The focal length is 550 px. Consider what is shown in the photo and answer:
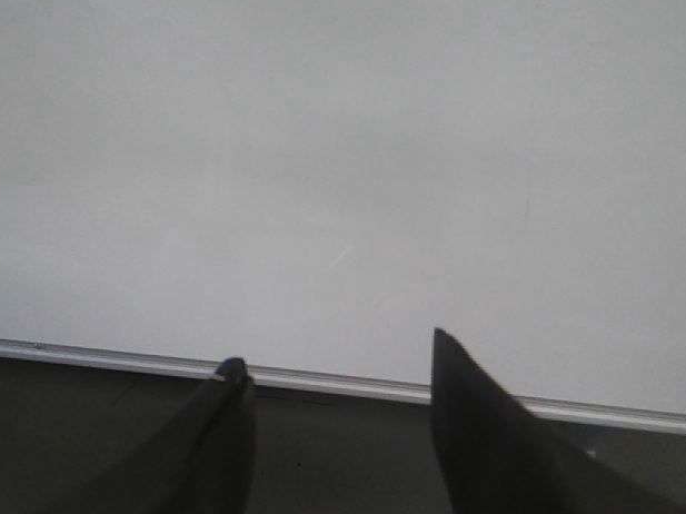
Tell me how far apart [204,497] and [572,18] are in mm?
289

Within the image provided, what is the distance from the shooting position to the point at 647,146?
305 millimetres

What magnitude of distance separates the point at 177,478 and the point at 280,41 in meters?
0.28

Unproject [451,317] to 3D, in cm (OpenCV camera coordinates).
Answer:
(7.4, 4.1, 37.7)

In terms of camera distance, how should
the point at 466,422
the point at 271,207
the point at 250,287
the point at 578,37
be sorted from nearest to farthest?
the point at 466,422 < the point at 578,37 < the point at 271,207 < the point at 250,287

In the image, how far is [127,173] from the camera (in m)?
0.35

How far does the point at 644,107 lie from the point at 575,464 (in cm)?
28.0

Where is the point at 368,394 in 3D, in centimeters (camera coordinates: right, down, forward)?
(1.9, 10.3, 41.6)

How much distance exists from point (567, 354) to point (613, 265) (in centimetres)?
7.3

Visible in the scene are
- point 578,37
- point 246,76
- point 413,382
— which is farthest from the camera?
point 413,382

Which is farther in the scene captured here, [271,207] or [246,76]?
[271,207]

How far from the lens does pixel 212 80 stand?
0.32 meters

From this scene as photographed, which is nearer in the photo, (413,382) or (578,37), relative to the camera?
(578,37)

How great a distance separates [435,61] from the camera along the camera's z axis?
0.30 meters

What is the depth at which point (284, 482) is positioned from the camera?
40.03 inches

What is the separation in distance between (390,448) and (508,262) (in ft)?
2.56

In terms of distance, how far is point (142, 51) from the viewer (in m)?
0.31

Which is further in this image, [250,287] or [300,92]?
[250,287]

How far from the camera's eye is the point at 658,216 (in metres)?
0.32

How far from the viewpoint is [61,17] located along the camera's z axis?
1.021 feet

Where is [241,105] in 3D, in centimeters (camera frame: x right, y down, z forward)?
(-6.0, -9.0, 32.1)

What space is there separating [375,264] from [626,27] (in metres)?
0.19

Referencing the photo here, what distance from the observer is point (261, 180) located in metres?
0.34
